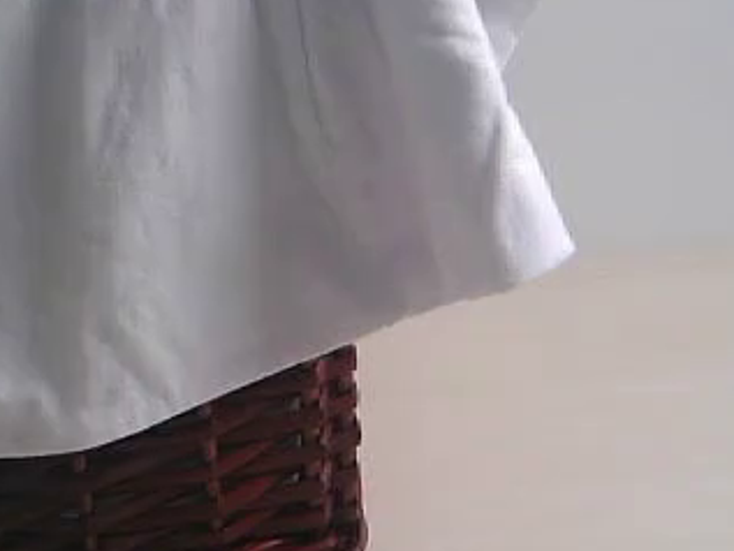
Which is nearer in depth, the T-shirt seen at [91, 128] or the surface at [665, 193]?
The T-shirt seen at [91, 128].

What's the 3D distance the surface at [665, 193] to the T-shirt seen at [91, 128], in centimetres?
47.5 centimetres.

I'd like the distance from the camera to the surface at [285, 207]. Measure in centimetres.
34.9 centimetres.

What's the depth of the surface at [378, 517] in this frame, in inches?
18.3 inches.

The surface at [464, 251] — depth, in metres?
0.331 metres.

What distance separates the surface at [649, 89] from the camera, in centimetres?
69.1 centimetres.

